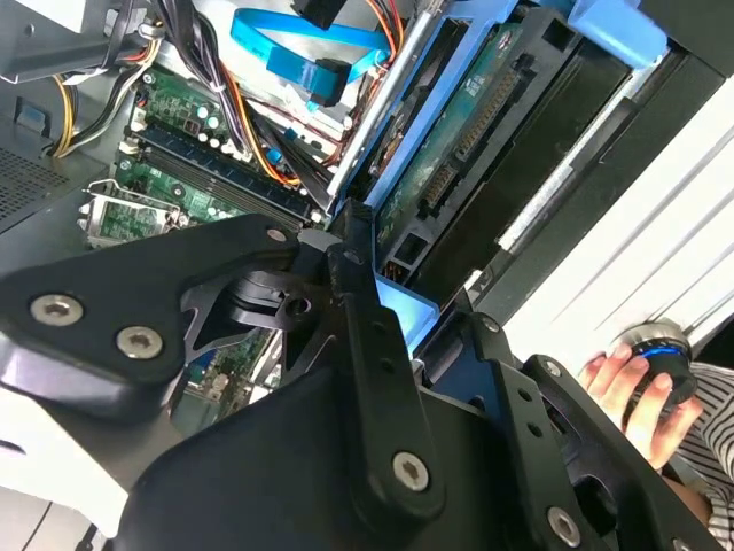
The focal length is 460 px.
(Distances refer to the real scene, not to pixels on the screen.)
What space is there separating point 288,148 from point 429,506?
0.26 metres

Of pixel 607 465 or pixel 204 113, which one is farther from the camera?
pixel 204 113

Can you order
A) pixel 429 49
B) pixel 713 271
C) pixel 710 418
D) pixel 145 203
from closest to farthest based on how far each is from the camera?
pixel 429 49 → pixel 145 203 → pixel 713 271 → pixel 710 418

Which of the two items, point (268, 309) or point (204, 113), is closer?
point (268, 309)

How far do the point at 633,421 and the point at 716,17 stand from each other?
36.0 cm

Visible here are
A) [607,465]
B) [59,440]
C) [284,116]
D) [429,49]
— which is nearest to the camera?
[59,440]

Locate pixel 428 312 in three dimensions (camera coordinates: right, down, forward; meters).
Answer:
(0.019, 0.012, 0.136)

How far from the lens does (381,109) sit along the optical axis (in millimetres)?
198

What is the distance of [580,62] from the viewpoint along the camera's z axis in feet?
0.37

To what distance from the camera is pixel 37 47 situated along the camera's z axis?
0.680 feet

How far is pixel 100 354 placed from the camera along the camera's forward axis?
6.4cm

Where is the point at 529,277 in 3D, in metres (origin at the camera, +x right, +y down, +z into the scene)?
(0.074, 0.002, 0.206)

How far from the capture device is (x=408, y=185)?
0.15 metres

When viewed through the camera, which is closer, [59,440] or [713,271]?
[59,440]

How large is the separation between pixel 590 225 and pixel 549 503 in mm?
147

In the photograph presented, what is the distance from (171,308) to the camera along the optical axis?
0.08m

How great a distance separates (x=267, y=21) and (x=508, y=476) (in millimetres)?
198

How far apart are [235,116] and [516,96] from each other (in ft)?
0.68

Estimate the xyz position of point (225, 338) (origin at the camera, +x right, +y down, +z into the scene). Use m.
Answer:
(-0.032, 0.015, 0.104)

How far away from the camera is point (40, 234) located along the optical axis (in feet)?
1.01

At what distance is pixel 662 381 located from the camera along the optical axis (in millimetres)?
395

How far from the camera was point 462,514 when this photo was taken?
7.1 cm

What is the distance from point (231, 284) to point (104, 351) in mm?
41
